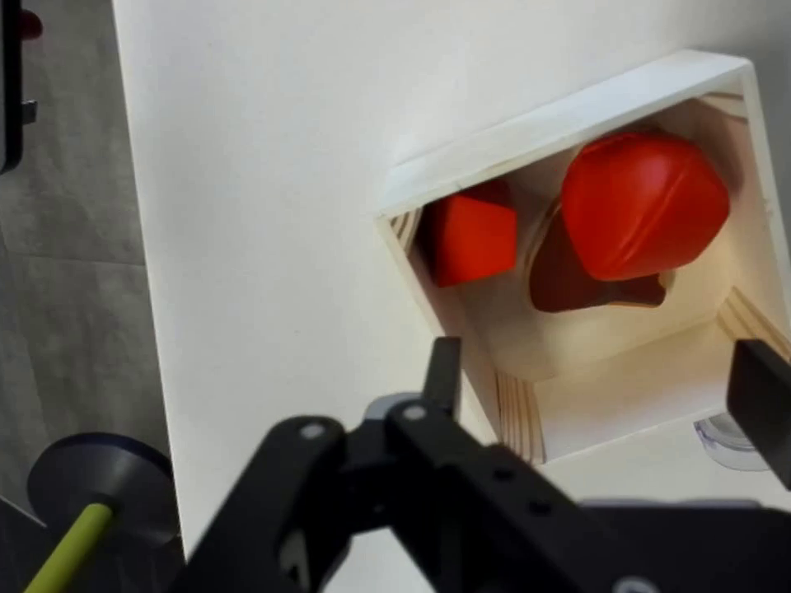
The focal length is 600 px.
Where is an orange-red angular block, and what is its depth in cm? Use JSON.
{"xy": [468, 223], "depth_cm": 22.6}
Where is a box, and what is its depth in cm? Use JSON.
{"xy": [586, 375], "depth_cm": 29.9}
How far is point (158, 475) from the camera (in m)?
1.412
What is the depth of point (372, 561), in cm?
36.8
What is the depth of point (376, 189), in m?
0.265
